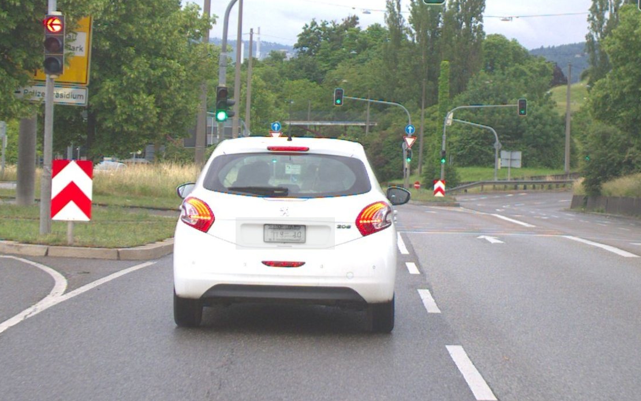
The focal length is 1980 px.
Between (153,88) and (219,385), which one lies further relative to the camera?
(153,88)

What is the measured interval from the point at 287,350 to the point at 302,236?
82cm

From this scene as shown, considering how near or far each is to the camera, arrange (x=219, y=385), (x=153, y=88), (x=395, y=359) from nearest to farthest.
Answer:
(x=219, y=385), (x=395, y=359), (x=153, y=88)

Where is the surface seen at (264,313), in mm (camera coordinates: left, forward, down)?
(413, 14579, 823)

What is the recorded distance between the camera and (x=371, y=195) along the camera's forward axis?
14013 mm

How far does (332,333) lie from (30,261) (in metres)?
8.73

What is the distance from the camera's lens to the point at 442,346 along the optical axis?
47.5ft

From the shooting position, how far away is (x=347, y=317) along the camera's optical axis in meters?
14.5

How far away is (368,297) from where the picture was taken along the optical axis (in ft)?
45.4

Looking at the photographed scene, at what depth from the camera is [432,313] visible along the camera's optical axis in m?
17.4

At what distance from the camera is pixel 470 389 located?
469 inches

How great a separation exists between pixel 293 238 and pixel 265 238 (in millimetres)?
192

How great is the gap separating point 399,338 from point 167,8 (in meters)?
42.7

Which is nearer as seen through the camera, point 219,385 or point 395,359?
point 219,385

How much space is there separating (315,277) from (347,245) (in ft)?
1.11

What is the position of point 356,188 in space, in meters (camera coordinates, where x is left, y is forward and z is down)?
(-0.25, 13.98, -0.09)

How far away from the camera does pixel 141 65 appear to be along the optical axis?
2161 inches

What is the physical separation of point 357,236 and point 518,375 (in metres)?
1.83

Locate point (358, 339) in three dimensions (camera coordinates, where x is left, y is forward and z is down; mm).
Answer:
(-283, 14727, 1021)

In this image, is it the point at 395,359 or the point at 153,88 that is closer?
the point at 395,359

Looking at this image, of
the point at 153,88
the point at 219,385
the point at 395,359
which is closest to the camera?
the point at 219,385

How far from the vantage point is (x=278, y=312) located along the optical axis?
14593 mm

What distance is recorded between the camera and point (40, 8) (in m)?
42.0
